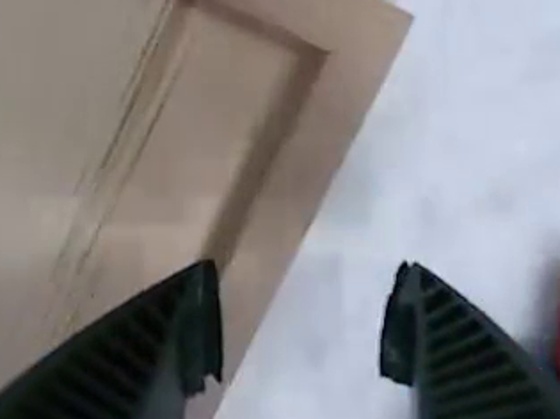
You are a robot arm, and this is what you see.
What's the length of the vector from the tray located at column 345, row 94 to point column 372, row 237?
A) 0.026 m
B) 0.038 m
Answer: A
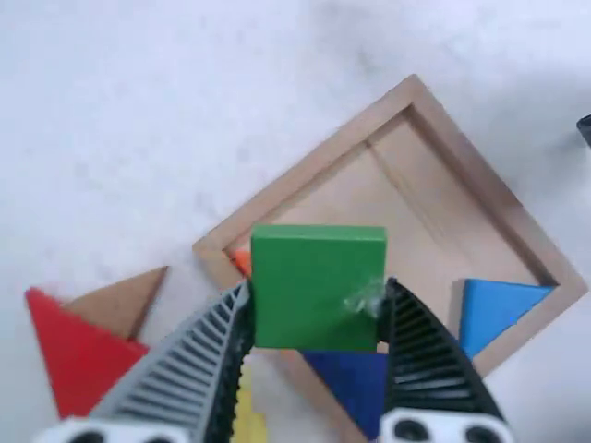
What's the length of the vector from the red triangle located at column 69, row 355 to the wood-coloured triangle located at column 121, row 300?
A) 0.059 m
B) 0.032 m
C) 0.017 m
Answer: B
